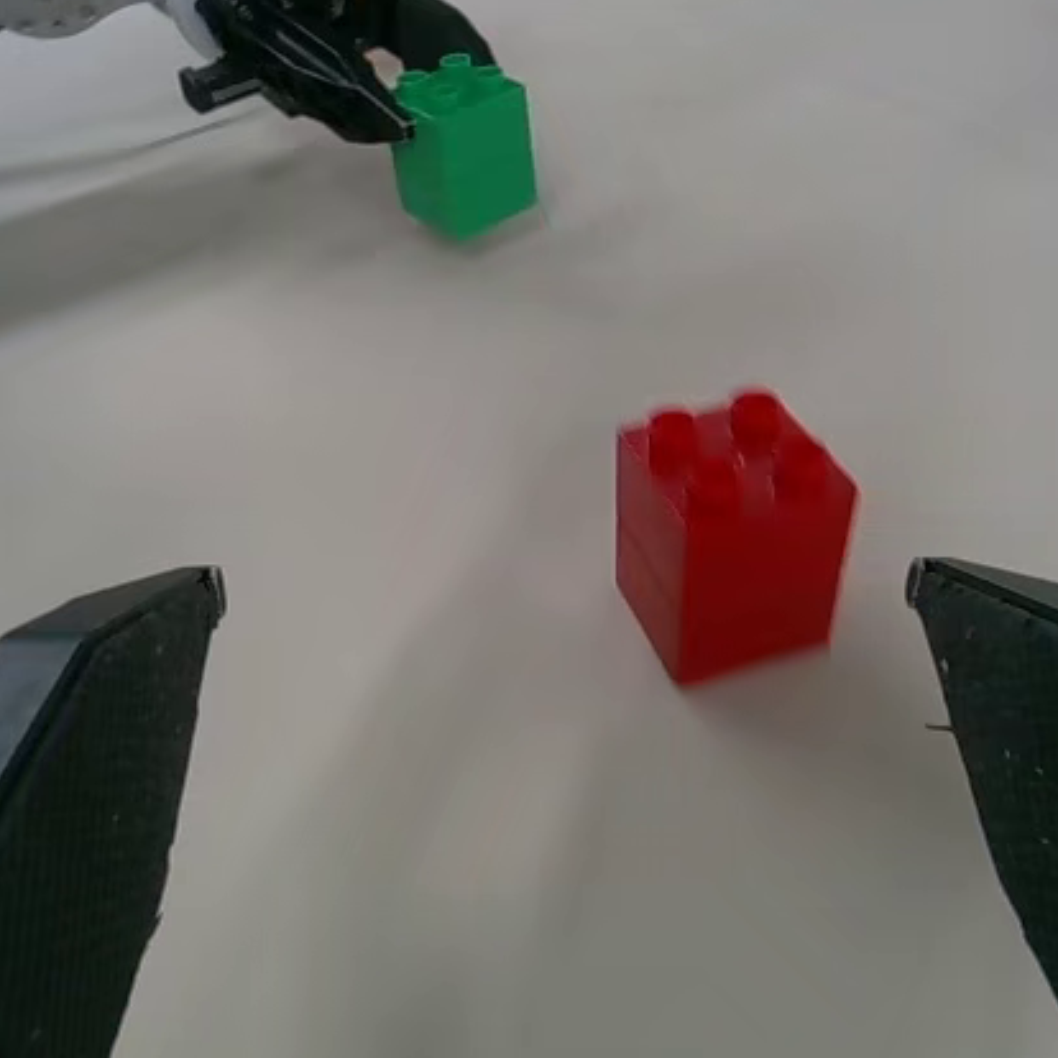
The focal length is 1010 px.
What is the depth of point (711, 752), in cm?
16.8
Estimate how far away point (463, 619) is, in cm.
19.6
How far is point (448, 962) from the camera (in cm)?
14.2
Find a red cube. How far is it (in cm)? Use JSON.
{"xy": [734, 502], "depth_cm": 15.9}
